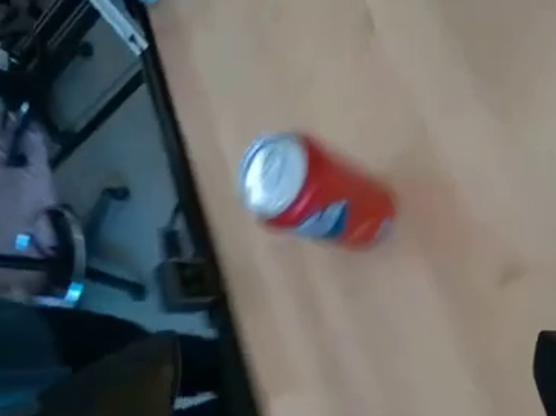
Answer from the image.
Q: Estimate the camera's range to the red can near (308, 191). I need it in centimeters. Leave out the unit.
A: 29.9
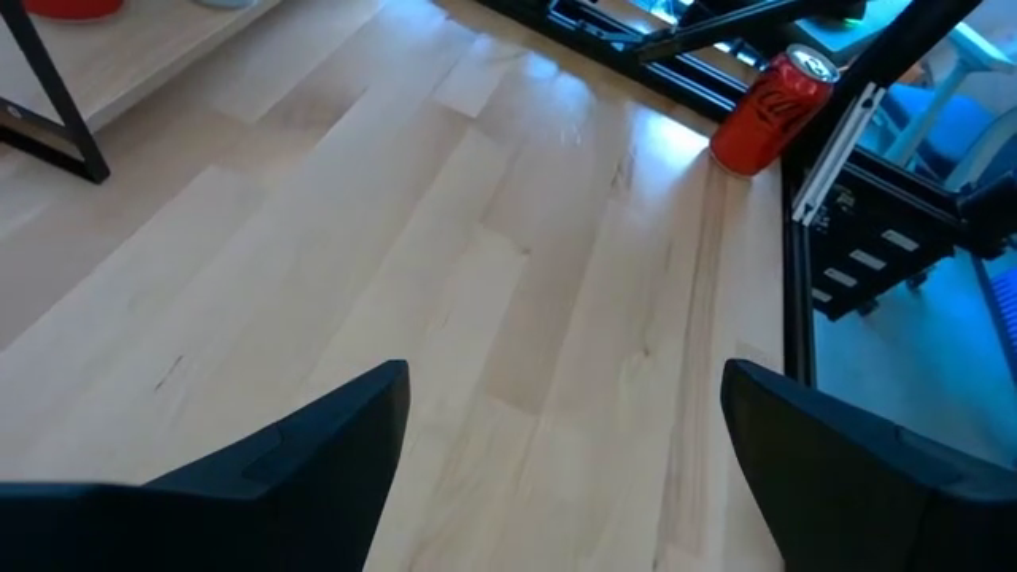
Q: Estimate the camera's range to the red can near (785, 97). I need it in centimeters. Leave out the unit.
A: 47.1
